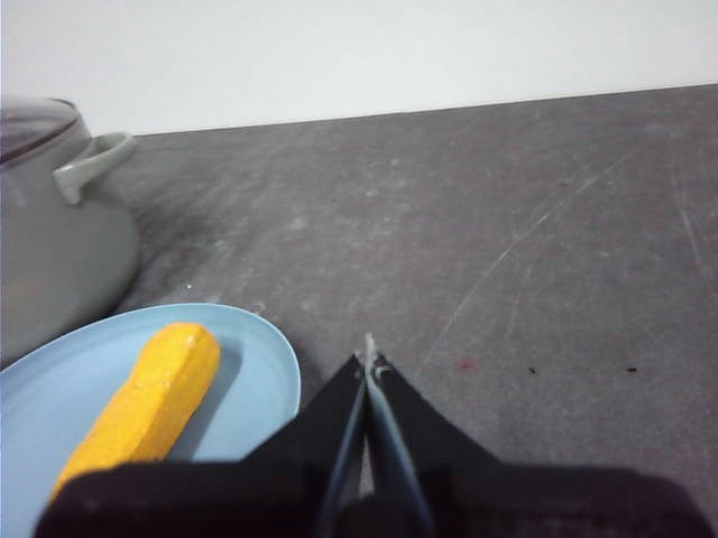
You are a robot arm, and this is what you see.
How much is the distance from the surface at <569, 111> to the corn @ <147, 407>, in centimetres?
59.9 cm
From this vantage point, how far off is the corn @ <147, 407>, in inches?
9.8 in
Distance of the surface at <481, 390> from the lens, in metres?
0.278 m
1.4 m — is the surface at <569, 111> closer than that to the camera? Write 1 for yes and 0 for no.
1
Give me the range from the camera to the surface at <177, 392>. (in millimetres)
264 mm
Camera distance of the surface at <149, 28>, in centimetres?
73.0 cm
